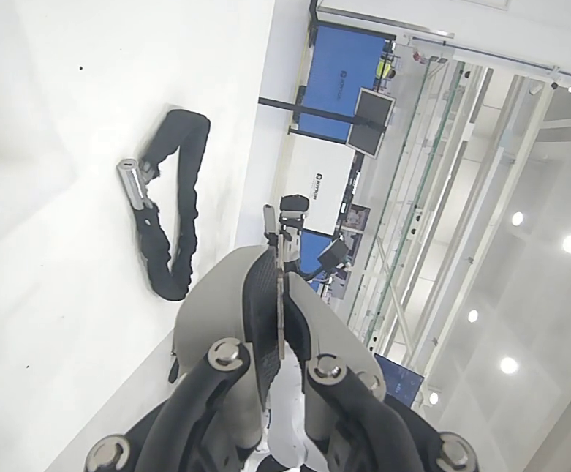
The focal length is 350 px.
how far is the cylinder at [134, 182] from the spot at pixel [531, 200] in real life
5.2 m
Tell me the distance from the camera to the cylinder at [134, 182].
0.3 m
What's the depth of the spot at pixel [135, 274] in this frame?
0.4 m
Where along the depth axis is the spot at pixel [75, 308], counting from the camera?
0.3 m
